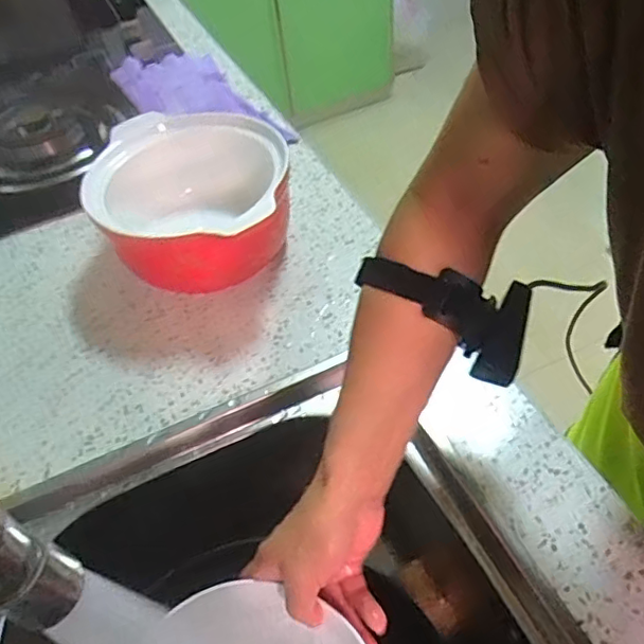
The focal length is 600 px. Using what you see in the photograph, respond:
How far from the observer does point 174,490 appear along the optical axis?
1.735 ft

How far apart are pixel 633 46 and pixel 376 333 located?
0.214 m

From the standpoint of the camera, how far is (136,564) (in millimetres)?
524

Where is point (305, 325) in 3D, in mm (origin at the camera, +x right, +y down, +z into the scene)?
(-16, 4, 598)

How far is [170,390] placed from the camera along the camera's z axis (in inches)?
22.21

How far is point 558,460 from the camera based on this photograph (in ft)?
1.572

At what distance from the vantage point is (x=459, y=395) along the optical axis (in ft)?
1.703

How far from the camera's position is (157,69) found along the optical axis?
0.964 meters

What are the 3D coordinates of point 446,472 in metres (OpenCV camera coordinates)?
(0.100, 0.121, 0.479)

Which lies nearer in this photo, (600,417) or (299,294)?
(600,417)

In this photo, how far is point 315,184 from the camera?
0.756m

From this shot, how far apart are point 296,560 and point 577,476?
9.28 inches

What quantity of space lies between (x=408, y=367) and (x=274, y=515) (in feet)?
0.829

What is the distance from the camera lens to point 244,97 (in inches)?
36.35

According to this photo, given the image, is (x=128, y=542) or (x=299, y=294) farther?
(x=299, y=294)

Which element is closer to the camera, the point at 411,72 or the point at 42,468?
the point at 42,468

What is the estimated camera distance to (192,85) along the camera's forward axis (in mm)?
934

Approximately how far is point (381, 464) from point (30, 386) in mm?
375

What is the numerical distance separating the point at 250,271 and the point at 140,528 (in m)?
0.277

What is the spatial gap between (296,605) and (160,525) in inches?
7.51

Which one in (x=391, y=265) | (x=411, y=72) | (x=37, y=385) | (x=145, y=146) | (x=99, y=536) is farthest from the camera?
(x=411, y=72)

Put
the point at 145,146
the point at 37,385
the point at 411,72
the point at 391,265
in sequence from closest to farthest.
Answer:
the point at 391,265
the point at 37,385
the point at 145,146
the point at 411,72

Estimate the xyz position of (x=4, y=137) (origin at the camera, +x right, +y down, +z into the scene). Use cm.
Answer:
(-43.5, -25.4, 81.9)
